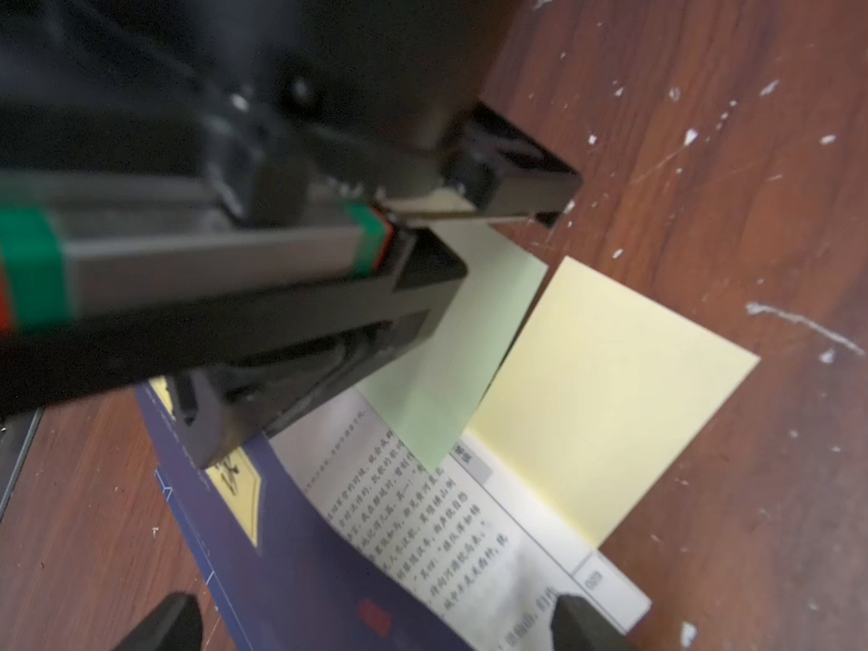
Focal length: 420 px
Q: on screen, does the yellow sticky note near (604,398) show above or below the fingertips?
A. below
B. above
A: B
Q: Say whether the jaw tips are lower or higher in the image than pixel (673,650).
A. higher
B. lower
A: A
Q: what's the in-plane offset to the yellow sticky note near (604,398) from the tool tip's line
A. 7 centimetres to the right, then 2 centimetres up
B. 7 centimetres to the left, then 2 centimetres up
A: A
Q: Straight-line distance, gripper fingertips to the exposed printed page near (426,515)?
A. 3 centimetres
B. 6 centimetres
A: B
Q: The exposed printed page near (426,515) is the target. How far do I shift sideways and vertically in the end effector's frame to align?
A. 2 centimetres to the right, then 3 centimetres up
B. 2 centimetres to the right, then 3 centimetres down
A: B
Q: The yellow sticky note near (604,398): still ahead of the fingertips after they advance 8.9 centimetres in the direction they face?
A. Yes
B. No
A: B
